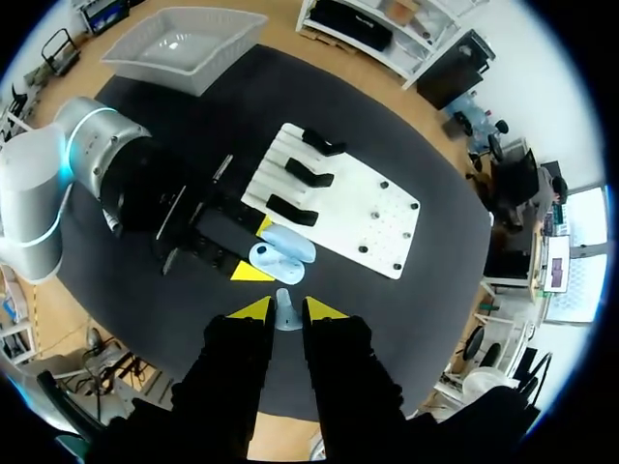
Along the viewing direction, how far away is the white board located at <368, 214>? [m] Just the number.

0.323

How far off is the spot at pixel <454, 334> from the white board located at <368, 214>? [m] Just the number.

0.440

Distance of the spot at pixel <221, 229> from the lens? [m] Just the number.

0.277

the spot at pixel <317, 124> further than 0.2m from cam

Yes.

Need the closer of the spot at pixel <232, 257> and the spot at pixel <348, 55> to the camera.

spot at pixel <232, 257>

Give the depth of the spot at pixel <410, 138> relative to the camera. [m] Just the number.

0.375

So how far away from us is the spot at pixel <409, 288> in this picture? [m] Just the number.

0.338

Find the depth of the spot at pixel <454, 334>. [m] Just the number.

0.368

